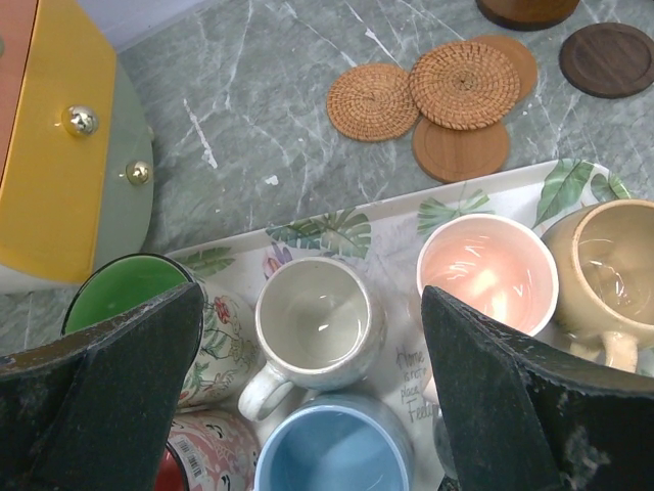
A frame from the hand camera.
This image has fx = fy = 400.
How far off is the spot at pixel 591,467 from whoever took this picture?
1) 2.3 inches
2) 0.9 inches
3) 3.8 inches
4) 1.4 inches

1)

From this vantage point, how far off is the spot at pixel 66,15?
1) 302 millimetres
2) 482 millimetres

1)

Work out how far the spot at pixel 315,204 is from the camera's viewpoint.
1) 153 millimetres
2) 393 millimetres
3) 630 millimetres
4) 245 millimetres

2)

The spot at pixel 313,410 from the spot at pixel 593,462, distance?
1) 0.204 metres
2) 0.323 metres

1)

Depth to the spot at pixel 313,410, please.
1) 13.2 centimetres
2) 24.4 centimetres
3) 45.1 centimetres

2)

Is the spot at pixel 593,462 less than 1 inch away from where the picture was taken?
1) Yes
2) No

2)

